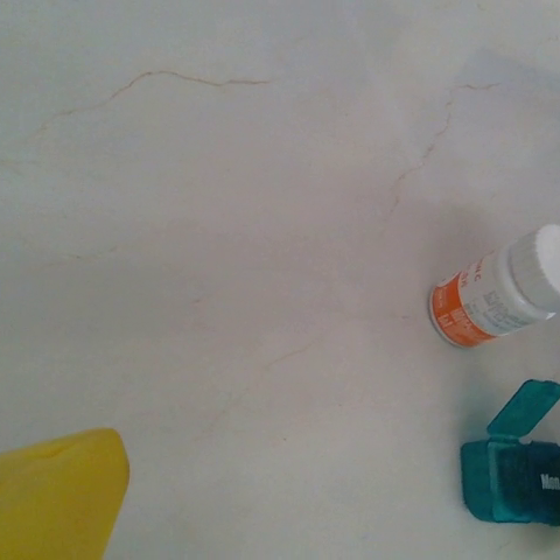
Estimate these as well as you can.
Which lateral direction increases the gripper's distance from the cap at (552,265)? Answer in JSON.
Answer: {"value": "left"}
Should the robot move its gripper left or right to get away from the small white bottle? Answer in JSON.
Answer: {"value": "left"}
